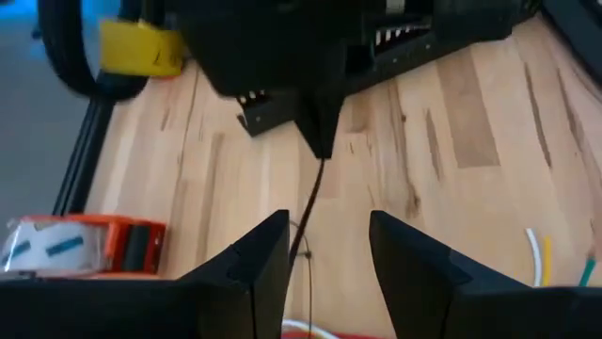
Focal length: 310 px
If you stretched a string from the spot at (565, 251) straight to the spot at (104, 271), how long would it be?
Around 18.4 inches
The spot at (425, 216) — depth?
Around 12.8 inches
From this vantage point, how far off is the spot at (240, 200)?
Around 15.0 inches
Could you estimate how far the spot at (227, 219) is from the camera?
Around 14.7 inches
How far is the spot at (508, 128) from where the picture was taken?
Around 13.4 inches
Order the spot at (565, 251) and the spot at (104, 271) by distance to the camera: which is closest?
The spot at (565, 251)
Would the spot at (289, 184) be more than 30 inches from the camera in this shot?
No
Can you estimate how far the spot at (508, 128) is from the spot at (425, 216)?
Around 5.5 inches
